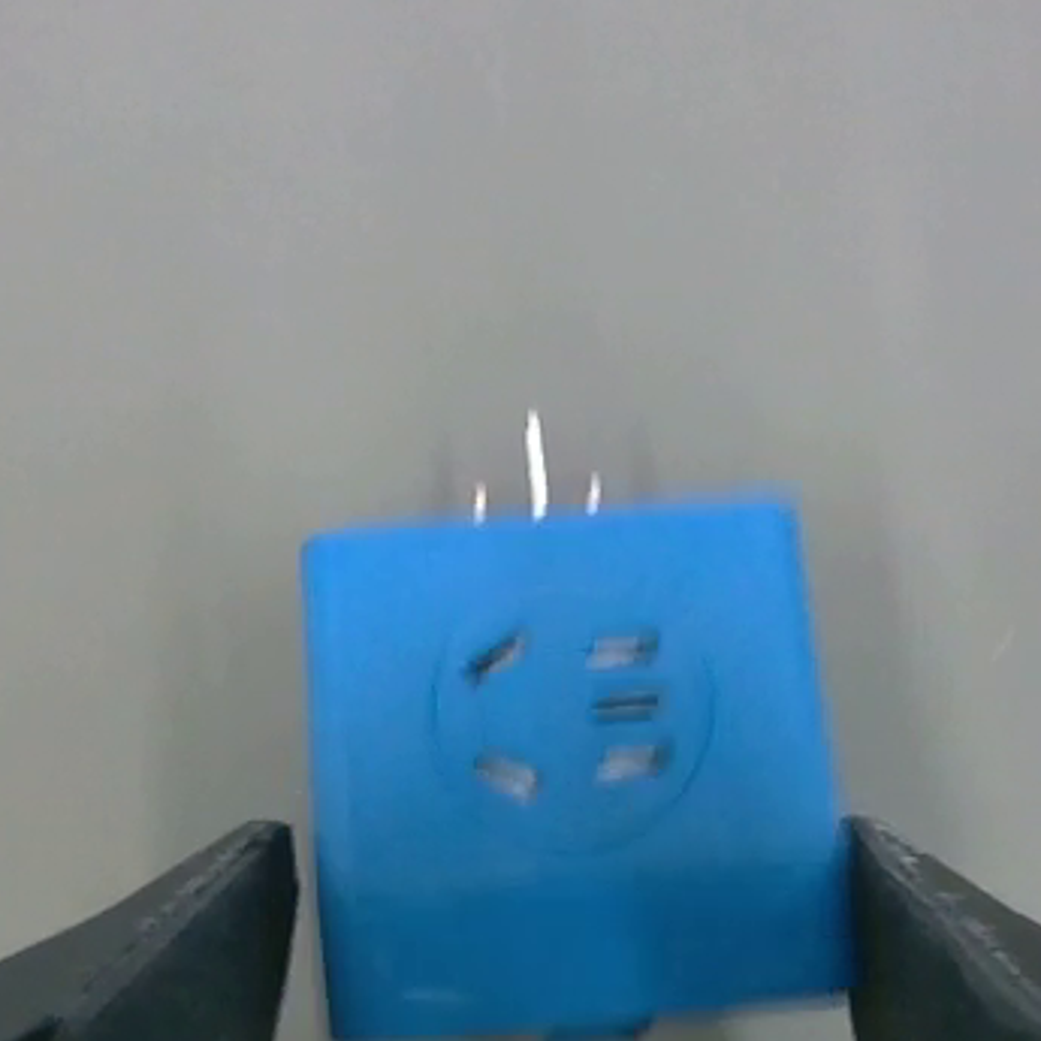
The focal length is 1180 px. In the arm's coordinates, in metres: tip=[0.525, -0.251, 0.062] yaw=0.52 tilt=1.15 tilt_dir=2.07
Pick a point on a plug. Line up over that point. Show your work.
Plug: pixel (574, 789)
Spot straight below the gripper: (560, 850)
Error right in the image ~ 0.001 m
Error up in the image ~ 0.004 m
Image right, in the arm's axes = (cos(yaw), sin(yaw)) = (cos(0.52), sin(0.52)) = (0.868, 0.497)
Image up, in the arm's axes = (-sin(yaw), cos(yaw)) = (-0.497, 0.868)
Move = error right * image right + error up * image up = 0.001 * (0.868, 0.497) + 0.004 * (-0.497, 0.868) = (-0.001, 0.004) m
Goal = tip + move = (0.525, -0.251) + (-0.001, 0.004) = (0.524, -0.247) m
Distance to move = sqrt((-0.001)**2 + 0.004**2) = 0.004 m
Lined up before the move (within 0.02 m)? 0.004 < 0.02, so yes
